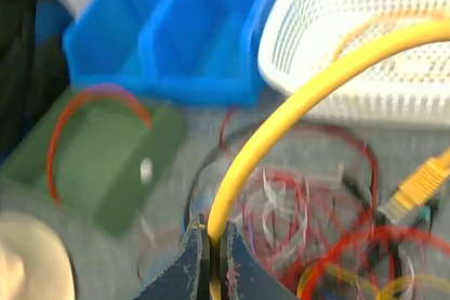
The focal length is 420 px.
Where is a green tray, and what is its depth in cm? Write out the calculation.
Pixel: (106, 142)
Endpoints: (67, 210), (115, 101)
Size in the image = √((115 − 67)² + (210 − 101)²) = 119 px
Real size ≈ 18.2 cm
Distance = focal length × real size ÷ size in the image = 420 × 18.2 ÷ 119 = 64.2 cm
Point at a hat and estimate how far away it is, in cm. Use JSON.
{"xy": [2, 261], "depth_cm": 47.1}
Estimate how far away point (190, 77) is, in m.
0.668
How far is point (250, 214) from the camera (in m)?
0.492
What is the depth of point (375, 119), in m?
0.504
